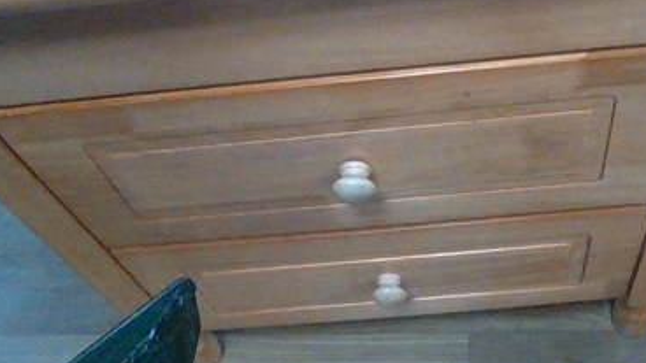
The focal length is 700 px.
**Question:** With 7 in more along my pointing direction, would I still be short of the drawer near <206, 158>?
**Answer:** Yes.

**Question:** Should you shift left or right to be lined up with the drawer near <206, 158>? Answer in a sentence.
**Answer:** With respect to the fingers, the drawer near <206, 158> is located on the left.

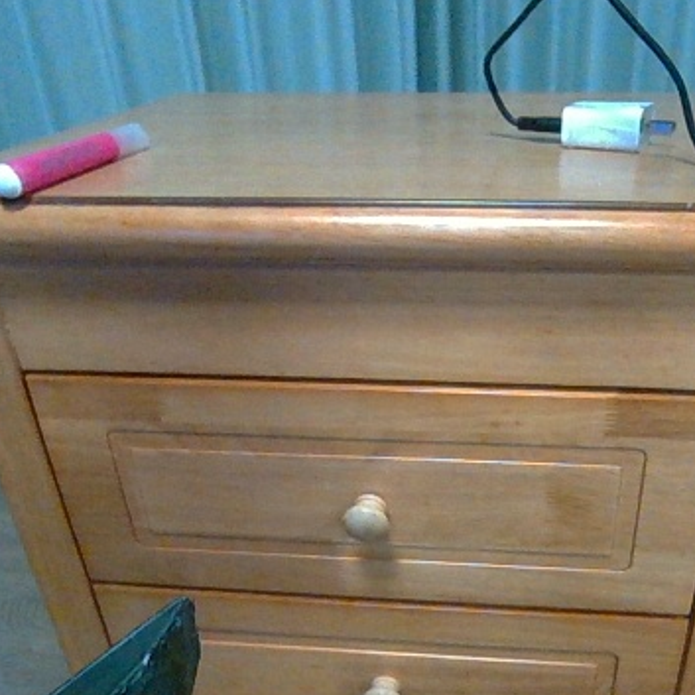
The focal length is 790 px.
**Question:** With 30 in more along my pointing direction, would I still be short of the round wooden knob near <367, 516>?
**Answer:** No.

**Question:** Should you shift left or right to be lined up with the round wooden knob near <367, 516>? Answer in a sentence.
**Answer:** With respect to the fingers, the round wooden knob near <367, 516> is located on the left.

